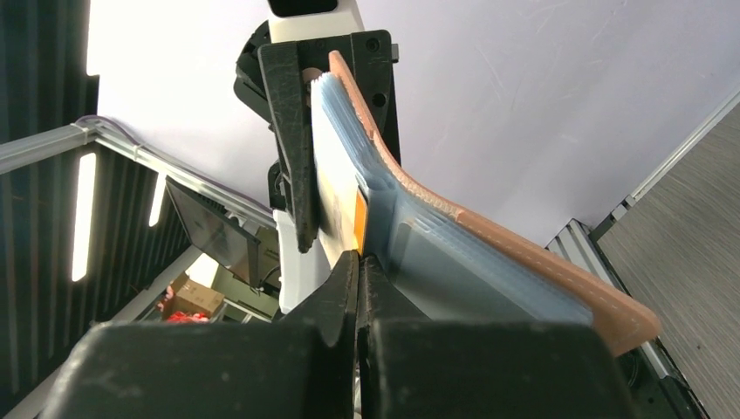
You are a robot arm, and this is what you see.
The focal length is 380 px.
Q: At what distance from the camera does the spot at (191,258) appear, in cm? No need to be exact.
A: The camera is 435 centimeters from the spot at (191,258).
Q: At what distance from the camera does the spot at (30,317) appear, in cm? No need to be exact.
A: The camera is 275 centimeters from the spot at (30,317).
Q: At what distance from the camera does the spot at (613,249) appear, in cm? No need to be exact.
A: The camera is 55 centimeters from the spot at (613,249).
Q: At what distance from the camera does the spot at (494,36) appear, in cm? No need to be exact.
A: The camera is 57 centimeters from the spot at (494,36).
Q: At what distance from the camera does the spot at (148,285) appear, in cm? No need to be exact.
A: The camera is 409 centimeters from the spot at (148,285).
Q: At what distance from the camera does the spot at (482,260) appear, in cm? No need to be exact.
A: The camera is 10 centimeters from the spot at (482,260).
